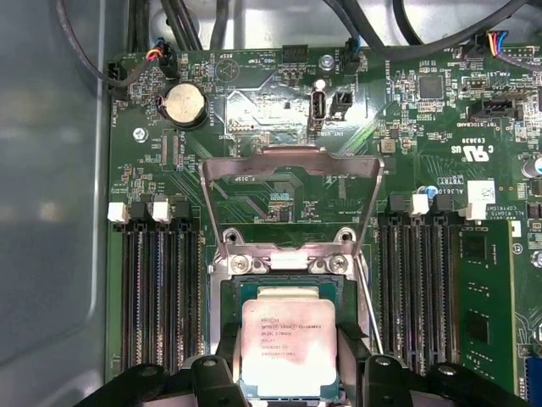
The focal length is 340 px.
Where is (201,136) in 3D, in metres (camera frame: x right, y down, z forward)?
(-0.034, -0.035, 0.169)

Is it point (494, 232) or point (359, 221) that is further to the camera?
point (359, 221)

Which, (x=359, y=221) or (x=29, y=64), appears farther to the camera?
(x=359, y=221)

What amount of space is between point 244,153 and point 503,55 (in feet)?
0.444

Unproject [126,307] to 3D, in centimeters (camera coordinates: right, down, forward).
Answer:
(-6.9, 4.9, 16.3)

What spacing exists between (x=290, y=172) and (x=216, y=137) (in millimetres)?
41

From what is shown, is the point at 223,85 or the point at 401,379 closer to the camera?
the point at 401,379

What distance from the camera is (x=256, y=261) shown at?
0.526 feet

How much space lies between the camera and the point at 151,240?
16.3cm

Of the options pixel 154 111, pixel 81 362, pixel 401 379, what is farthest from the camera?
pixel 154 111

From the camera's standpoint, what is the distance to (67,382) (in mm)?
140

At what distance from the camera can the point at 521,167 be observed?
163 millimetres

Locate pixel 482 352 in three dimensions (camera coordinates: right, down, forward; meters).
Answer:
(0.089, 0.060, 0.138)

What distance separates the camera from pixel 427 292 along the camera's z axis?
15.8 centimetres

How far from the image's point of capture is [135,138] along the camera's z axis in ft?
0.557

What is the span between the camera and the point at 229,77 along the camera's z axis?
171 millimetres

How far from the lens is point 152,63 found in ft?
0.568

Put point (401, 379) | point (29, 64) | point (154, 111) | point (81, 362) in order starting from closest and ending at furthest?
point (401, 379) < point (29, 64) < point (81, 362) < point (154, 111)

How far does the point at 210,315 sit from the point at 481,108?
6.34 inches

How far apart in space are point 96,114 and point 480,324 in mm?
199

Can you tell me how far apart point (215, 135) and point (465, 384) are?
142 millimetres

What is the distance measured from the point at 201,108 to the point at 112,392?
0.123 meters

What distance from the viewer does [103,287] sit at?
16.4cm
